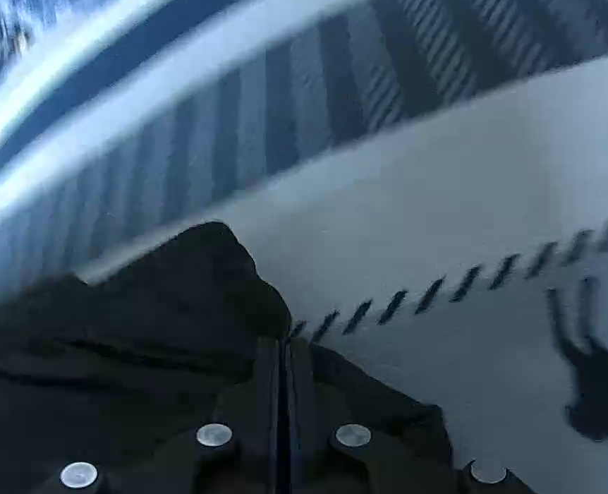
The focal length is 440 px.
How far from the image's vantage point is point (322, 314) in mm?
172

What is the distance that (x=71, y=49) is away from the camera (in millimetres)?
423

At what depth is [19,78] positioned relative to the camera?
508 mm

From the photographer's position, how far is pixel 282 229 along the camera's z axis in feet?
0.64

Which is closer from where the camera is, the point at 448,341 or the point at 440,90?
the point at 448,341

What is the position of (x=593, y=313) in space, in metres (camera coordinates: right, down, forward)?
(0.099, 0.023, 0.123)

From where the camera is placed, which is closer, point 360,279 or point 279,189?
point 360,279

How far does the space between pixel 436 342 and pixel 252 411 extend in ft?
0.27

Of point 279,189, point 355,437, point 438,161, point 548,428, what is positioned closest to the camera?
point 355,437

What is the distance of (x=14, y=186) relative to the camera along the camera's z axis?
37.0 cm

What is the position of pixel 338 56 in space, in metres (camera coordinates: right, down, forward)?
(0.019, -0.100, 0.213)

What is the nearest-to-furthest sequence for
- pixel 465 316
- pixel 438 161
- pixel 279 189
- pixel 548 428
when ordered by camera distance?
pixel 548 428 → pixel 465 316 → pixel 438 161 → pixel 279 189

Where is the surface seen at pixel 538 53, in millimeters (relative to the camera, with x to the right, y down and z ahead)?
(106, -85, 160)

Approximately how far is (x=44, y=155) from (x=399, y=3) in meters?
0.34

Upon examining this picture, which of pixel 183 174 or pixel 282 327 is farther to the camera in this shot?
pixel 183 174

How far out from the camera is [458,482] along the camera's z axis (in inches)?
2.75

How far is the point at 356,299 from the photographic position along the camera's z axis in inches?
6.57

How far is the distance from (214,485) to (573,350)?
120 millimetres

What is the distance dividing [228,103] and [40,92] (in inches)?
13.36

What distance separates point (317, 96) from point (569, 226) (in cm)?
13.5

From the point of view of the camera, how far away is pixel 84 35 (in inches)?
16.46

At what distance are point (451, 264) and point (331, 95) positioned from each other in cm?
10.5

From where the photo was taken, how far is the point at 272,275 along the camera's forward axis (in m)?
0.19
